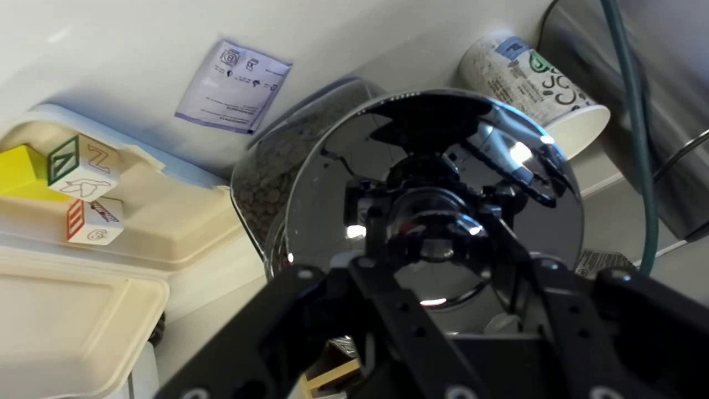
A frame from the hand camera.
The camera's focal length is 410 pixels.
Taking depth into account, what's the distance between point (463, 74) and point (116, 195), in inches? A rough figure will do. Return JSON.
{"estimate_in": 13}

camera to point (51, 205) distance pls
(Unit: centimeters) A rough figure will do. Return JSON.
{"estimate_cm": 33}

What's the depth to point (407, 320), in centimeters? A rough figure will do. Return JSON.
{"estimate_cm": 9}

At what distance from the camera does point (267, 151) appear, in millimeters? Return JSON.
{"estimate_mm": 298}

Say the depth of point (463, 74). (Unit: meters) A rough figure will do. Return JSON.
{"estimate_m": 0.38}

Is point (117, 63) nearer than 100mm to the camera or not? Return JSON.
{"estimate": false}

